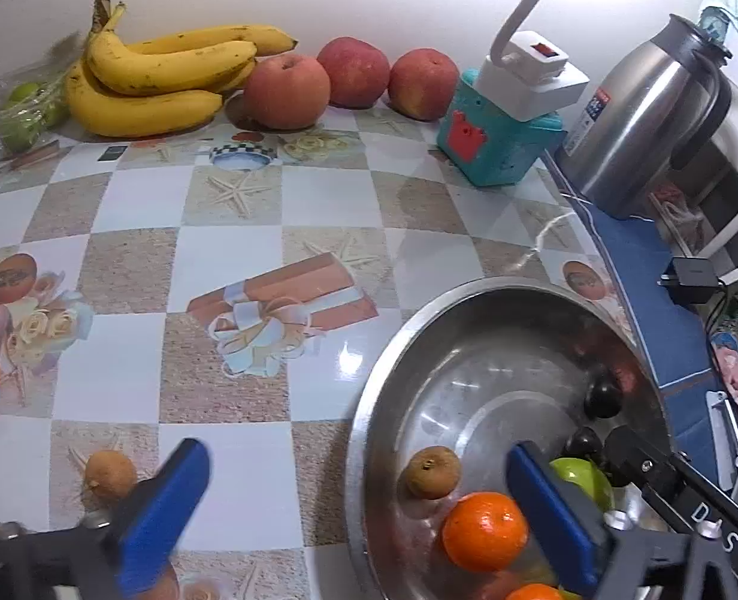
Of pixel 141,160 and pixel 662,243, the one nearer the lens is pixel 141,160.
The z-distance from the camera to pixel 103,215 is 8 in.
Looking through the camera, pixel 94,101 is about 9 in away.
